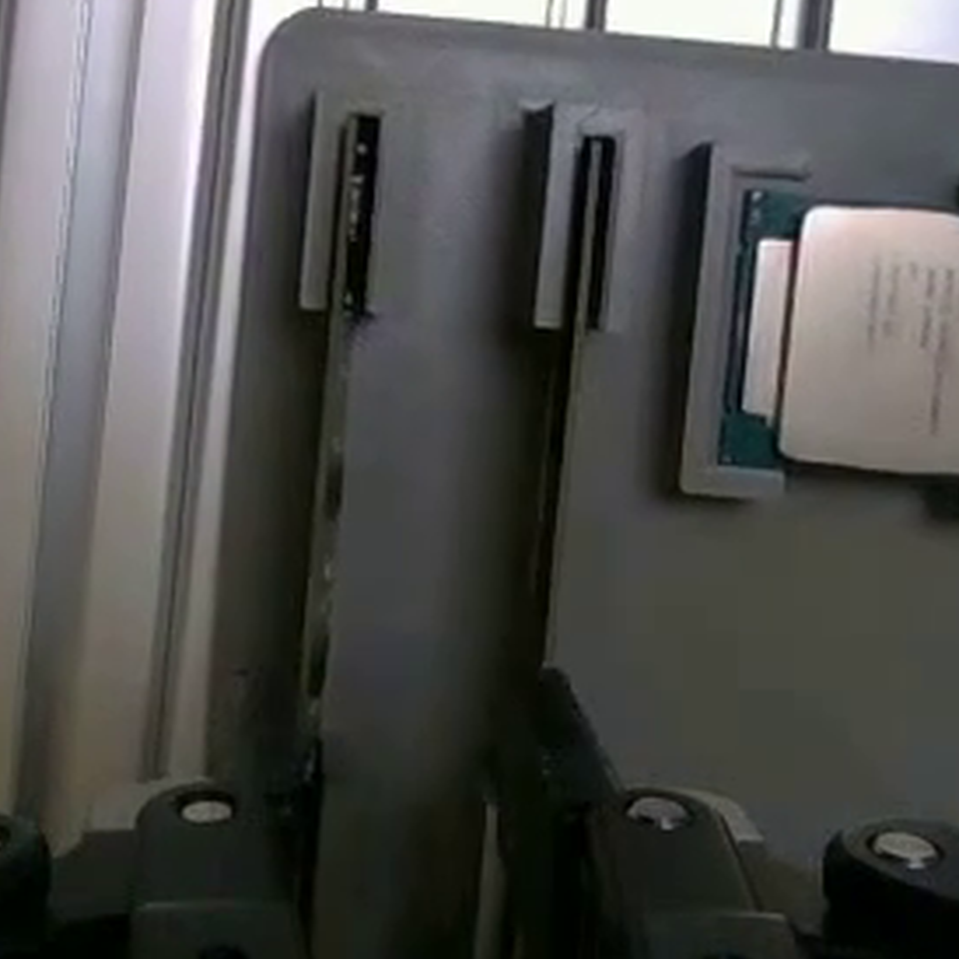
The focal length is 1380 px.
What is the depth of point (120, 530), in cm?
24.0
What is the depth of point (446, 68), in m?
0.232
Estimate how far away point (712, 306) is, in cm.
22.2
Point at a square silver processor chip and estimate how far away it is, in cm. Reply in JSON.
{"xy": [901, 365], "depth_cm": 22.0}
